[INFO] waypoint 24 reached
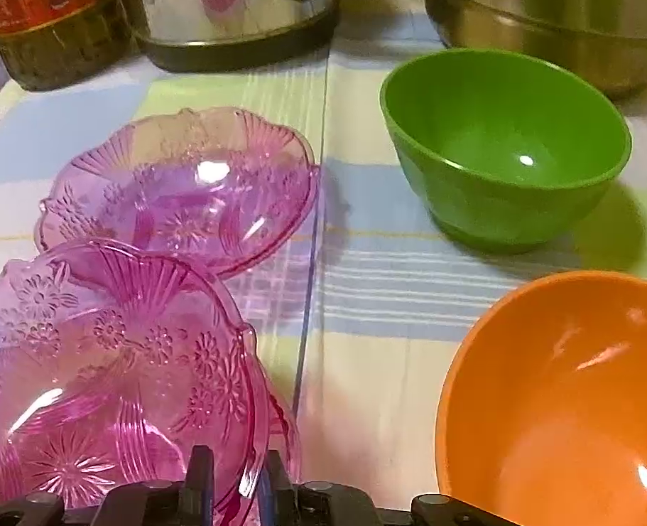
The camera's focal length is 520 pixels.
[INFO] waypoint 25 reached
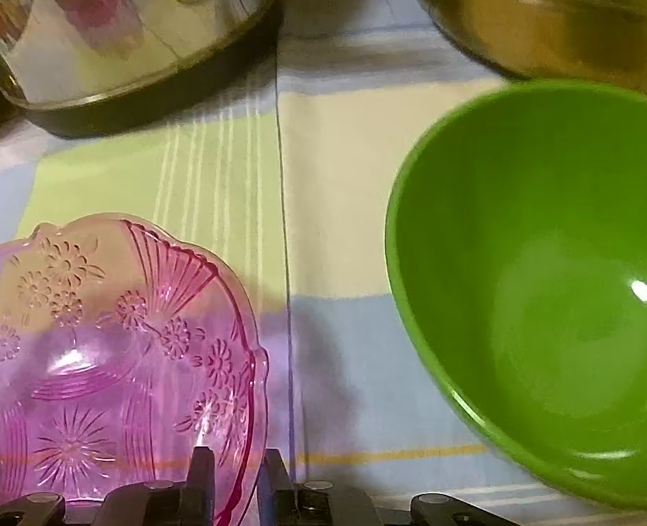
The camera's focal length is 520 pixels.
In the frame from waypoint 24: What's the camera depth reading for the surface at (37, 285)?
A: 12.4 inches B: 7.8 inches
B: 7.8 inches

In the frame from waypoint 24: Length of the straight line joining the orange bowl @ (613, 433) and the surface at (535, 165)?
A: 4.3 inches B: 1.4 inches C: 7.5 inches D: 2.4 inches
C: 7.5 inches

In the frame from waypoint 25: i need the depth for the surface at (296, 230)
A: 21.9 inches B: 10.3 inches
B: 10.3 inches

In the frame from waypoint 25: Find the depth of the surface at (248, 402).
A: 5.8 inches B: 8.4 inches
A: 5.8 inches

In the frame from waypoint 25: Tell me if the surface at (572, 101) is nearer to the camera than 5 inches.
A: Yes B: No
B: No

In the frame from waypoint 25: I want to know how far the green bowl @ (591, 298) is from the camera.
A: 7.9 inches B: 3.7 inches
A: 7.9 inches

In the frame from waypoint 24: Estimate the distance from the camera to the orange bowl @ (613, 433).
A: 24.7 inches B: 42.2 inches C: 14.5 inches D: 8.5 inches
D: 8.5 inches

